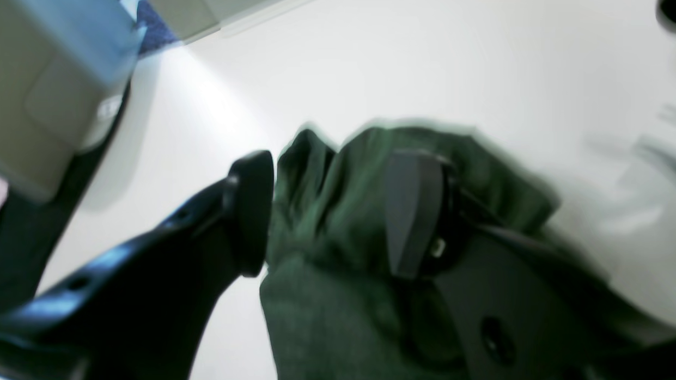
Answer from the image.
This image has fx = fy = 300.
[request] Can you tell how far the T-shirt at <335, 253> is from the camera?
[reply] 21.4 cm.
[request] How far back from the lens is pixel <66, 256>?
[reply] 34.8 cm.
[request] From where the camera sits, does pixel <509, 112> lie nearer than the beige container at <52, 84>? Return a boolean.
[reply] True
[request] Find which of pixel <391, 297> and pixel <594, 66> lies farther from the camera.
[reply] Pixel <594, 66>.
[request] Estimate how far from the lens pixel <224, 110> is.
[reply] 42.5 cm.
